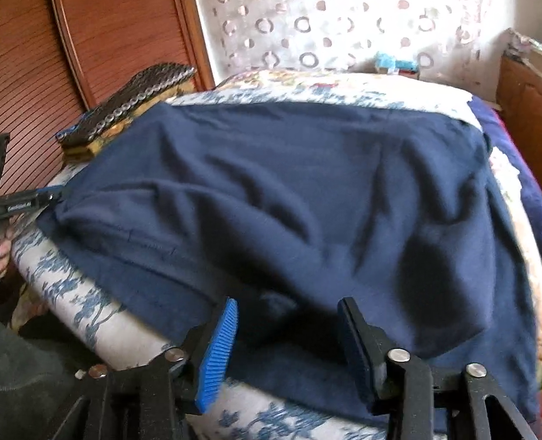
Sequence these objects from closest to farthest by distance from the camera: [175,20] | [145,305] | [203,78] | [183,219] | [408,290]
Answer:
1. [408,290]
2. [145,305]
3. [183,219]
4. [175,20]
5. [203,78]

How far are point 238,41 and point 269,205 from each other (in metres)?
2.21

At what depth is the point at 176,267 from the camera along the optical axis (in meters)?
0.20

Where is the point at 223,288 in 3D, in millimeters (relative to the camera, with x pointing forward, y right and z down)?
(182, -32, 46)

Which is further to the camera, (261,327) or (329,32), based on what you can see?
(329,32)

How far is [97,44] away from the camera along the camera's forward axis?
2.237ft

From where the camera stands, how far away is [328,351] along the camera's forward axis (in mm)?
147

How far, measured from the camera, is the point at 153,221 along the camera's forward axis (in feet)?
0.74

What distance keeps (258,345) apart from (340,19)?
208.8 cm

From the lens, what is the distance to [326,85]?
1174mm

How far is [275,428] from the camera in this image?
11.8 cm

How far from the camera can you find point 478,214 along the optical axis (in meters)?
0.17

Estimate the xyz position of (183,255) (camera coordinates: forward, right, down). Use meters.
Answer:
(0.203, -0.067, 0.026)

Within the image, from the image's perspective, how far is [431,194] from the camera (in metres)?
0.20

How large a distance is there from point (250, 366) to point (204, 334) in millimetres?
76

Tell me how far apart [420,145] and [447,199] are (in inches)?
2.93

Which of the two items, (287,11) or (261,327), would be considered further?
(287,11)

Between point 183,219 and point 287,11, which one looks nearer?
point 183,219

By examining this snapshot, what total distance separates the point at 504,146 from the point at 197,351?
110.1 cm

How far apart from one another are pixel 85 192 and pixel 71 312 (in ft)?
0.50

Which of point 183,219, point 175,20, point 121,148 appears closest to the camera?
point 183,219

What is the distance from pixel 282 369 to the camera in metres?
0.14

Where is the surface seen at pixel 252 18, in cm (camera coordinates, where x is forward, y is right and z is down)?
(170.6, -16.8, -156.0)
